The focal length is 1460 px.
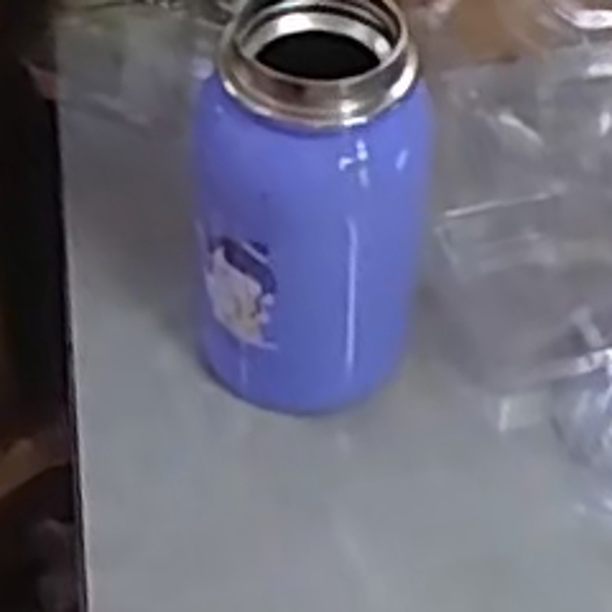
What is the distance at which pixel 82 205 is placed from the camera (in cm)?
58.3

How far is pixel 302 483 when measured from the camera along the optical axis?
0.502 m

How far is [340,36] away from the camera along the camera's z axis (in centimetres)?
44.7

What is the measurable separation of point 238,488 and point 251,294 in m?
0.074

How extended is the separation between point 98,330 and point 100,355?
0.037 feet

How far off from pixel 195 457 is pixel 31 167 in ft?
0.872

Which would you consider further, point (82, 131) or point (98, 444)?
point (82, 131)

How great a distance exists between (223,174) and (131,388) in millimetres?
113

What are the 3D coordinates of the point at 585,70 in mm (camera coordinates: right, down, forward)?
(110, -93, 573)

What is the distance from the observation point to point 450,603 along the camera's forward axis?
1.549ft

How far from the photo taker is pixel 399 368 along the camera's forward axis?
0.521 m

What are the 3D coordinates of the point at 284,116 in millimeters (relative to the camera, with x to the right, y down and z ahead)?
(-6, -55, 418)

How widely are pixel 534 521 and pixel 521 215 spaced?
0.415ft

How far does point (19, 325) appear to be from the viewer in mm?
796

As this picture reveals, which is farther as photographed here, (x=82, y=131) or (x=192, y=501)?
(x=82, y=131)

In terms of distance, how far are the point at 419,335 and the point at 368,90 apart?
14.0 centimetres

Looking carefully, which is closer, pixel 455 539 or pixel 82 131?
pixel 455 539

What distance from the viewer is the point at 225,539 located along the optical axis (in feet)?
1.589

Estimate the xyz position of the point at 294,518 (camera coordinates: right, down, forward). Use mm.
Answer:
(-4, 70, 493)

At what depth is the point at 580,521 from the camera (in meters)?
0.490

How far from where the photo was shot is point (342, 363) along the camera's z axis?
48.1 centimetres
